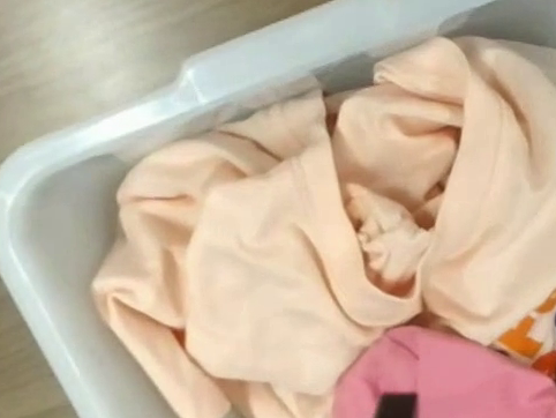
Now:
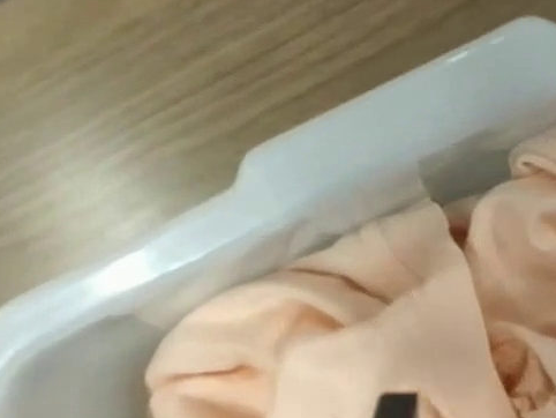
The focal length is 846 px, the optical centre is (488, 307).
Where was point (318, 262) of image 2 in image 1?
[238, 129]
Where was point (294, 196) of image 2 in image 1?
[213, 93]
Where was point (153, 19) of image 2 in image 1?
out of view
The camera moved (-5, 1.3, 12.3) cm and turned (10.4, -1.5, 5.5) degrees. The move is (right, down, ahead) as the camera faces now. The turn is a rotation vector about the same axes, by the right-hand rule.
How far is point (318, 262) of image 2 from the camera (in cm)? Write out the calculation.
In image 1: (238, 129)
Lens distortion: small
Without the rotation = (238, 129) rotated by (-10.4, 1.5, -5.5) degrees = (258, 309)
Parallax in x = 258 - 318 = -60 px
Pixels from centre = 258 - 488 = -230 px
Depth = (focal length * move right - pixels from centre * move ahead) / parallax = (846 * (-5) - (-230) * 12.3) / (-60) = (-4230 - (-2829)) / (-60) = -1401 / (-60) = 23.4 cm
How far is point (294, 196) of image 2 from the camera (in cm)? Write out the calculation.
In image 1: (213, 93)
Lens distortion: small
Without the rotation = (213, 93) rotated by (-10.4, 1.5, -5.5) degrees = (233, 277)
Parallax in y = 277 - 196 = 81 px
Pixels from centre = 277 - 307 = -30 px
Depth = (focal length * move down - pixels from centre * move ahead) / parallax = (846 * 1.3 - (-30) * 12.3) / 81 = (1099.8 - (-369)) / 81 = 1468.8 / 81 = 18.1 cm
